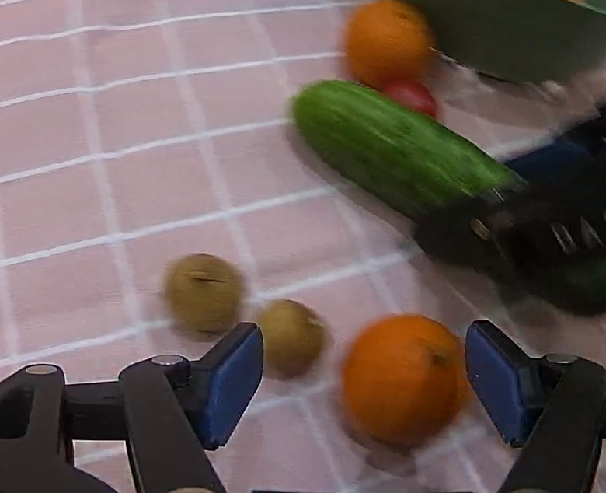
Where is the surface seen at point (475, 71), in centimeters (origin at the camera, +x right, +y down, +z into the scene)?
(9.6, -9.8, 30.6)

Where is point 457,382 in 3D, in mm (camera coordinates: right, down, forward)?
(49, 45, 181)

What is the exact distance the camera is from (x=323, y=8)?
305 mm

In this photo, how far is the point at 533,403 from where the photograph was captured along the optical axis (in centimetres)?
9.7

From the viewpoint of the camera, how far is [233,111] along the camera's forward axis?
0.257 m

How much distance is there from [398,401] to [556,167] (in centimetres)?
11.2

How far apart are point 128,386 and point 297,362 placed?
0.102 m

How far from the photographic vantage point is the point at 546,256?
144 mm

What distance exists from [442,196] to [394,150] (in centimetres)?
2.6

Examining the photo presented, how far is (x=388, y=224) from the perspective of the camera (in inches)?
9.58

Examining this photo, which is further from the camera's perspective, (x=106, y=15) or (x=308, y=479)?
(x=106, y=15)

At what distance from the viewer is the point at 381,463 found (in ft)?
0.638

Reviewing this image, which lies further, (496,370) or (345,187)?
(345,187)

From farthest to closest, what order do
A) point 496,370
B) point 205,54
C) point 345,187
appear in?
point 205,54
point 345,187
point 496,370

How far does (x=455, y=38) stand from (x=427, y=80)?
29mm

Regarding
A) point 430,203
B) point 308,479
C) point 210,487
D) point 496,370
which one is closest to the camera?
point 210,487

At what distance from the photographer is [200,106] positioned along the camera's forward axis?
10.00 inches

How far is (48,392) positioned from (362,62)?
0.713 ft

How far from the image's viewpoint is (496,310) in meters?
0.233

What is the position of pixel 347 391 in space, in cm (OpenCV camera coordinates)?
(1.4, 4.8, 18.7)

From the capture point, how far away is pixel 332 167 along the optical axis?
0.252m

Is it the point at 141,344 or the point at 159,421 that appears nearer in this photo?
the point at 159,421
